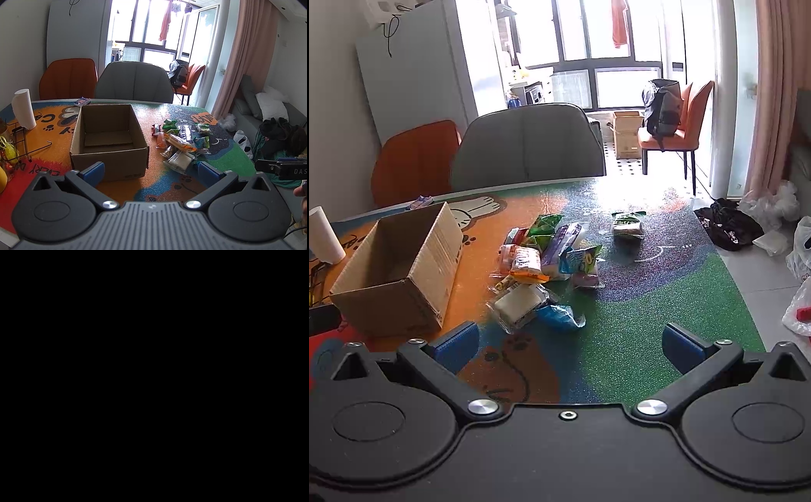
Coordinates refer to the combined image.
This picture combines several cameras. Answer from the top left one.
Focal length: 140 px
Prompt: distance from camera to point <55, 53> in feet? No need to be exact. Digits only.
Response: 3

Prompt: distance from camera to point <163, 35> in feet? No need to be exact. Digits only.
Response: 8

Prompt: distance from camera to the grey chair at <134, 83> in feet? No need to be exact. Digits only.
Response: 3

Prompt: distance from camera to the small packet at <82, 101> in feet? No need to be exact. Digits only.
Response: 2

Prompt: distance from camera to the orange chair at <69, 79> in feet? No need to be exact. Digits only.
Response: 3

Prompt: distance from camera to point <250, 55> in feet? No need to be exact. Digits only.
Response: 5

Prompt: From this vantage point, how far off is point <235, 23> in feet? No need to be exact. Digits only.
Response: 4

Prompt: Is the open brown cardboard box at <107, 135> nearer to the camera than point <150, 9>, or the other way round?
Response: open brown cardboard box at <107, 135>

